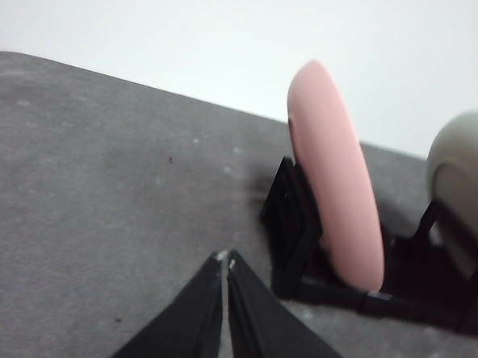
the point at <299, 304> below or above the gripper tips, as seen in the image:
Below.
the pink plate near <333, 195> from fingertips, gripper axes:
Right by 70 millimetres, then down by 26 millimetres, then forward by 117 millimetres.
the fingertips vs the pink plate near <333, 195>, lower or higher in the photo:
Lower.
